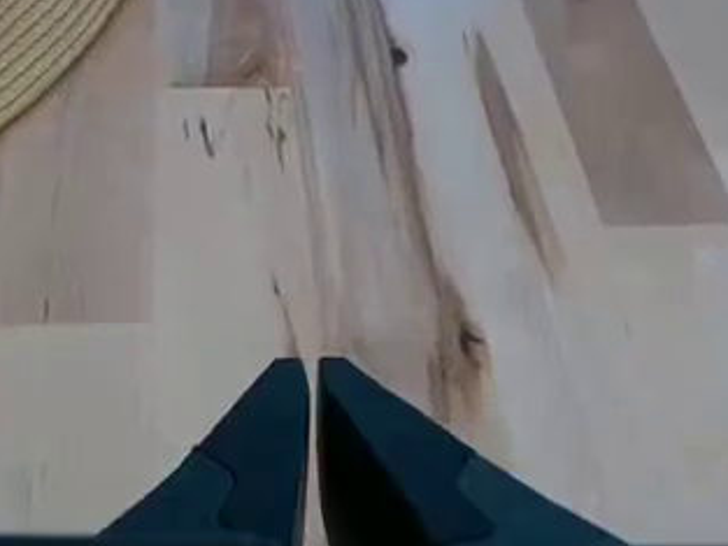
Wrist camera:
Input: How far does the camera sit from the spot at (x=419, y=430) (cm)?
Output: The camera is 8.1cm from the spot at (x=419, y=430).
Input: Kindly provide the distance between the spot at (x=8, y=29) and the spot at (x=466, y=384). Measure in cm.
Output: About 18.0cm, straight-line.
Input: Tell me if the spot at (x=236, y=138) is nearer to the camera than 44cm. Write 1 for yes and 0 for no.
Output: 1
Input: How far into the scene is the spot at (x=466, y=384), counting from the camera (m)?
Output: I'd estimate 0.197m.
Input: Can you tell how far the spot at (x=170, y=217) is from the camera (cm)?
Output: About 20.6cm from the camera.
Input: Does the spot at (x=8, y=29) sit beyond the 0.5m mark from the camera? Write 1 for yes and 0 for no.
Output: 0
